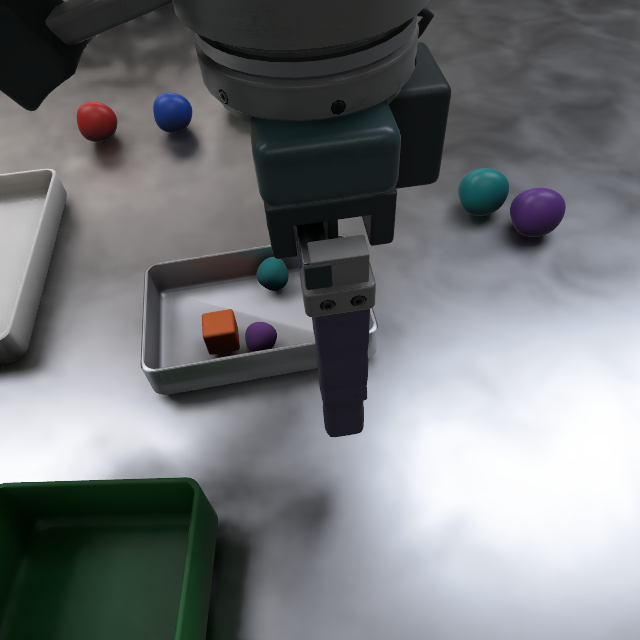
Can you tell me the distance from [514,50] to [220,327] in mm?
475

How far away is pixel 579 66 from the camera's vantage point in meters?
0.546

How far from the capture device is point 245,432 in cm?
30.4

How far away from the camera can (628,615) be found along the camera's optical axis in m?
0.238

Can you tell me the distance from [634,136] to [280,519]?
0.441 metres

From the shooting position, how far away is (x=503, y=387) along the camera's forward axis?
314 mm

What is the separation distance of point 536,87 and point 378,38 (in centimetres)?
46.9

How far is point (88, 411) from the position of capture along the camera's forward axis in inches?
12.54

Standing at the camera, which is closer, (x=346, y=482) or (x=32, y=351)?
(x=346, y=482)

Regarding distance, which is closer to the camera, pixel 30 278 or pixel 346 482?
pixel 346 482

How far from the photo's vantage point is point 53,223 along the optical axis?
412 millimetres

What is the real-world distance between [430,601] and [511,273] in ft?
0.728

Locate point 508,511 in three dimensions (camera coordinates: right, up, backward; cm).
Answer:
(9.6, -9.7, -26.9)

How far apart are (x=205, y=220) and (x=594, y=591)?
1.144 feet

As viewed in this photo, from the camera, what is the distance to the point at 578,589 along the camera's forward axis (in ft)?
0.805

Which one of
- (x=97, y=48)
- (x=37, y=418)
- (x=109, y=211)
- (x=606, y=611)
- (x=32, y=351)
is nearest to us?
(x=606, y=611)

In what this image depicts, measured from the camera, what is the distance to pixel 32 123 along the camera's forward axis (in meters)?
0.530

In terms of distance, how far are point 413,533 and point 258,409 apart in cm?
11.0

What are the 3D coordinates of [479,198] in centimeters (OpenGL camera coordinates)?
(11.7, 8.9, -38.8)

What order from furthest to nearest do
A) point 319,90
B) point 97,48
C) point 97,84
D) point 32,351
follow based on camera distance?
1. point 97,48
2. point 97,84
3. point 32,351
4. point 319,90

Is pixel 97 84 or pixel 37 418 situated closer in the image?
pixel 37 418

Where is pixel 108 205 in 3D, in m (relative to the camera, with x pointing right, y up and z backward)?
(-0.176, 0.095, -0.442)

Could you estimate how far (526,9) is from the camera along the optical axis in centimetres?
63.7
